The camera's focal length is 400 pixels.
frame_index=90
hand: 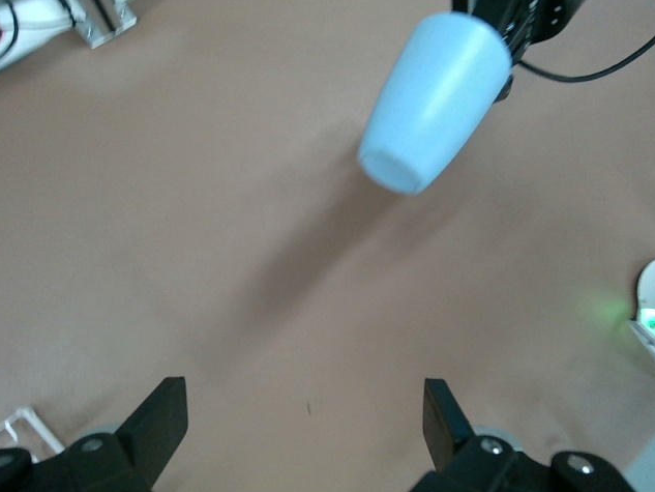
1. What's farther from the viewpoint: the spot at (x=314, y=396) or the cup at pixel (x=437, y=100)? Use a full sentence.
Of the pair the spot at (x=314, y=396) and the cup at pixel (x=437, y=100), the one farther out is the spot at (x=314, y=396).
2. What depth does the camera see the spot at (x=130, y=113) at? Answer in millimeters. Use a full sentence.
The z-distance from the camera to the spot at (x=130, y=113) is 614mm.
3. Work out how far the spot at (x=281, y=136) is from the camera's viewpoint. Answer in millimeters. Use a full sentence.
From the viewpoint of this photo, the spot at (x=281, y=136) is 658mm away.
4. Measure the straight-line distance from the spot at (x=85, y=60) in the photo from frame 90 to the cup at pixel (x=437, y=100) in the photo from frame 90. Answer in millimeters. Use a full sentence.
The spot at (x=85, y=60) in the photo from frame 90 and the cup at pixel (x=437, y=100) in the photo from frame 90 sit about 554mm from each other.
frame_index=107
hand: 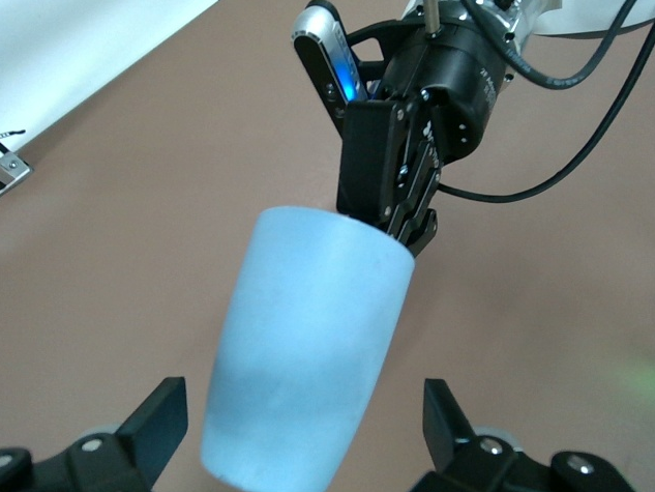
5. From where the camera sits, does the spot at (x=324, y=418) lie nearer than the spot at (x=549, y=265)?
yes
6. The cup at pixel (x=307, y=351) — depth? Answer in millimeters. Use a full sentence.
In this image, the depth of the cup at pixel (x=307, y=351) is roughly 185mm.
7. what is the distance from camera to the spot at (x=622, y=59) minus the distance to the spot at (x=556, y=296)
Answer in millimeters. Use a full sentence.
The depth gap between the spot at (x=556, y=296) and the farther spot at (x=622, y=59) is 150mm.
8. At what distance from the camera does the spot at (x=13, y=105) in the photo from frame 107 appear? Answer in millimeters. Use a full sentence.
The camera is separated from the spot at (x=13, y=105) in the photo from frame 107 by 563mm.
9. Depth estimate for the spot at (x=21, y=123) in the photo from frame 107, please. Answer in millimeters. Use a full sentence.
The scene depth at the spot at (x=21, y=123) in the photo from frame 107 is 565mm.
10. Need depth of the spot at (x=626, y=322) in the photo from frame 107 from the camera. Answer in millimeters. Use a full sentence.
Measured from the camera, the spot at (x=626, y=322) in the photo from frame 107 is 634mm away.
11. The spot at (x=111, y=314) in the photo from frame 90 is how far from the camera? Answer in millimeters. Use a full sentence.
The scene depth at the spot at (x=111, y=314) in the photo from frame 90 is 588mm.
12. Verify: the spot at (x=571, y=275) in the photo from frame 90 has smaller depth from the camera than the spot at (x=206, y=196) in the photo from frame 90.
no
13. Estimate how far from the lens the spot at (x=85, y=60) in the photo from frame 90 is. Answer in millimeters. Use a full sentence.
Along the camera's viewing axis, the spot at (x=85, y=60) in the photo from frame 90 is 606mm out.
